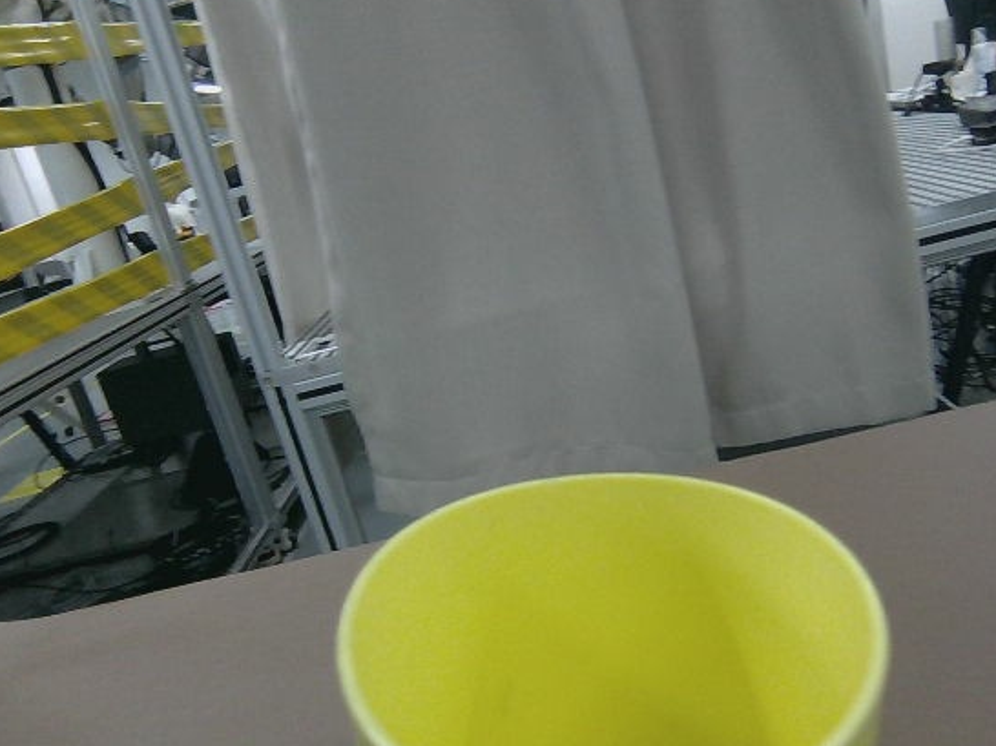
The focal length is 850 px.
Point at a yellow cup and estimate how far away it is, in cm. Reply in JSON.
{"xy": [602, 630], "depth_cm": 14.6}
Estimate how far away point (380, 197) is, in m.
0.992
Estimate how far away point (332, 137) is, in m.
0.970
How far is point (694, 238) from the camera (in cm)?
100.6
